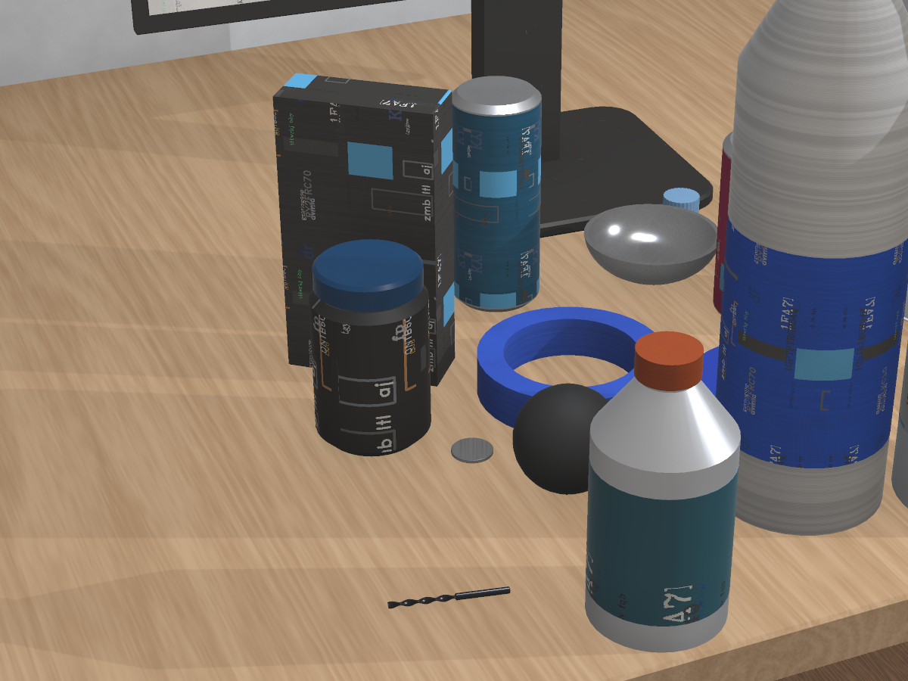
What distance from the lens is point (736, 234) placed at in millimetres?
924

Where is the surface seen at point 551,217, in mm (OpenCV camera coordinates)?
(63, -80, 1266)

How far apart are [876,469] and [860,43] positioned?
0.228m

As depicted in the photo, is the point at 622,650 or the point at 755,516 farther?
the point at 755,516

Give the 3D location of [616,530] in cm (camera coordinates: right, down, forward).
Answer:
(7.2, 8.5, 87.1)

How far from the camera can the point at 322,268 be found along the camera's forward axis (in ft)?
3.297

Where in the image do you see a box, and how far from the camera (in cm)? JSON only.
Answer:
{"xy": [365, 189], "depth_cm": 105.3}

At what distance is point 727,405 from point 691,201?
1.013ft

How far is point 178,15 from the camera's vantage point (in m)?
1.193

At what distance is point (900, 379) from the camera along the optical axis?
1103 mm

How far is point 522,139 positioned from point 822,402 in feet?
0.897

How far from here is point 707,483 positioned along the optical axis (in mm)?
853

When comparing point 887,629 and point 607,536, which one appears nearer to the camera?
point 607,536

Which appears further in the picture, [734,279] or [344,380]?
[344,380]

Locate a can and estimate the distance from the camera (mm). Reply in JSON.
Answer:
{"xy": [496, 192], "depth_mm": 1133}

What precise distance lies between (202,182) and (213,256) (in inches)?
4.47

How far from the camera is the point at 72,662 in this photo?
35.12 inches

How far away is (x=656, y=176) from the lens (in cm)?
131.9

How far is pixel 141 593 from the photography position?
937mm
